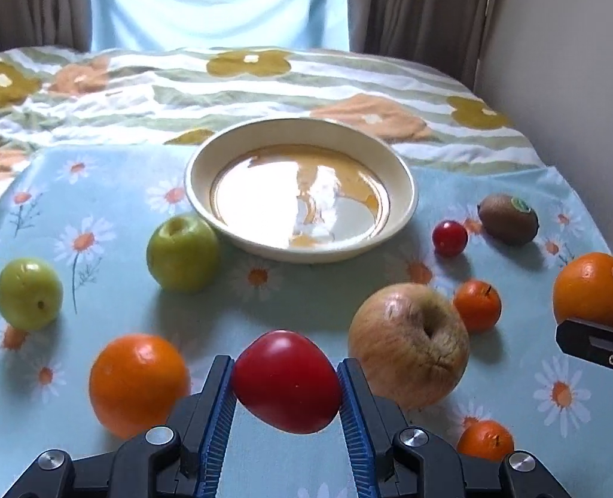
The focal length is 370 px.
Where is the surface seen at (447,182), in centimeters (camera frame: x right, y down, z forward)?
(15.6, -7.4, 38.4)

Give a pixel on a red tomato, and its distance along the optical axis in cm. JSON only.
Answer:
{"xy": [286, 382], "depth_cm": 10.1}

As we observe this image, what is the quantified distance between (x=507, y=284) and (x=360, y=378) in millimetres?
246

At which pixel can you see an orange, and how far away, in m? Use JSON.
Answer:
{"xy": [138, 385], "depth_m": 0.157}

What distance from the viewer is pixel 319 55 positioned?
1100 millimetres

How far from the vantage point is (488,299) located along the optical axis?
23.9 centimetres

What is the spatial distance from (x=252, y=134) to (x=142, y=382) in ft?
0.918

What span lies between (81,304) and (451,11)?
5.216ft

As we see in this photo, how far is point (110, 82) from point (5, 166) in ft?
1.433

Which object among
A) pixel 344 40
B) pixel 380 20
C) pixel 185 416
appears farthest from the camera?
pixel 344 40

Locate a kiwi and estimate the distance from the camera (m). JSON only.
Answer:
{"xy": [507, 217], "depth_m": 0.311}

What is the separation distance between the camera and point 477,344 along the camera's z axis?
0.246 m

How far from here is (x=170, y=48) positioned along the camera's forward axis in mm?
1371

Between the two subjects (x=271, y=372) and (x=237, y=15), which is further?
(x=237, y=15)

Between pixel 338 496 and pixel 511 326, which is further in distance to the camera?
pixel 511 326

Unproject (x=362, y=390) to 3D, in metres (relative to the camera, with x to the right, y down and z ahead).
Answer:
(0.016, 0.040, 0.098)

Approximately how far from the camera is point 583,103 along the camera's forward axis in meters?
0.762

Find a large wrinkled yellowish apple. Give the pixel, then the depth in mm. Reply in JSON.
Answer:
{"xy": [408, 346], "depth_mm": 173}

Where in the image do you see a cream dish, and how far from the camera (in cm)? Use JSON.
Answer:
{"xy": [195, 189], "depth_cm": 29.0}

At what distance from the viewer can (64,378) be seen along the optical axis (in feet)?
0.647

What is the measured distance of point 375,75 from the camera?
1.058m

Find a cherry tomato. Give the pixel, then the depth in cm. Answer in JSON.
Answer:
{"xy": [450, 238], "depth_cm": 29.1}

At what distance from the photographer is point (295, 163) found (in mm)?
367
